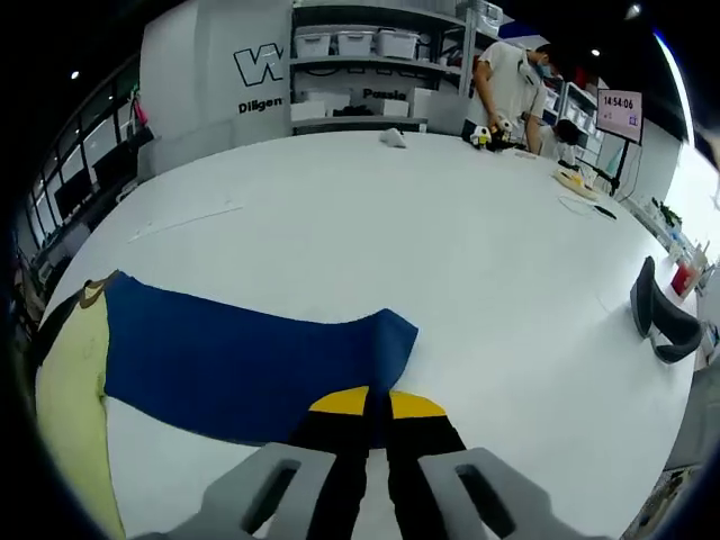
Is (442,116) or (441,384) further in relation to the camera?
(442,116)

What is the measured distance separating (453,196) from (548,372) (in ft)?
0.984

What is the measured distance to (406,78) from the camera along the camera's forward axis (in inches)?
72.37

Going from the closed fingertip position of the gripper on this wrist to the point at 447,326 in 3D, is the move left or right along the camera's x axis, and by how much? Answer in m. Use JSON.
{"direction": "right", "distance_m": 0.046}

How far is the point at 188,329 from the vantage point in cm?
15.4

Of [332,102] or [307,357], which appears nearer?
[307,357]

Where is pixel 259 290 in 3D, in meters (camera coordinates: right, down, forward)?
(-0.103, 0.008, 0.198)

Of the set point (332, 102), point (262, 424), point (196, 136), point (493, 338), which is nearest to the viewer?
point (262, 424)

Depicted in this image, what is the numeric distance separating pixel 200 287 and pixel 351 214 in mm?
200

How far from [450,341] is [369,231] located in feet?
0.510

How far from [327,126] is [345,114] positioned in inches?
12.32

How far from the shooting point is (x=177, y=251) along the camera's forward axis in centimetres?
23.9

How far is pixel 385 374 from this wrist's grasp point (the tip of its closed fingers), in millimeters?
14

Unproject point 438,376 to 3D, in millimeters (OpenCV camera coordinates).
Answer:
(44, 64, 149)

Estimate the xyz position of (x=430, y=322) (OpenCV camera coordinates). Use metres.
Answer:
(0.044, 0.032, 0.181)

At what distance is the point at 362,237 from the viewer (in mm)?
257

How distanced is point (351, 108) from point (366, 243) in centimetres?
196.1

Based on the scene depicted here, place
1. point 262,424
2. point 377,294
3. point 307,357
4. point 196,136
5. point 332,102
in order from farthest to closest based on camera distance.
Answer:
point 332,102 → point 196,136 → point 377,294 → point 307,357 → point 262,424

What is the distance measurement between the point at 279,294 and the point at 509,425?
20.8cm

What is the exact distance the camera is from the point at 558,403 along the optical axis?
4.85 inches

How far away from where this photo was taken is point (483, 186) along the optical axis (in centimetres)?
40.5

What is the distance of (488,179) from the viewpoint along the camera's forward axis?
1.466ft

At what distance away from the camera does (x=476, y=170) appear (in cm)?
48.3

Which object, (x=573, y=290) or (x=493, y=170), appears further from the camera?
(x=493, y=170)

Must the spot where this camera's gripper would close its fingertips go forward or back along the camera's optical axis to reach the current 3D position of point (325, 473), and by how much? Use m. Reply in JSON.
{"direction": "back", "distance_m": 0.080}

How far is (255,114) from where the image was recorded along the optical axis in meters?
1.736

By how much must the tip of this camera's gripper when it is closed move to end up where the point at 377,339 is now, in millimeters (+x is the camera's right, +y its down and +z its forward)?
(-9, -22, 7)
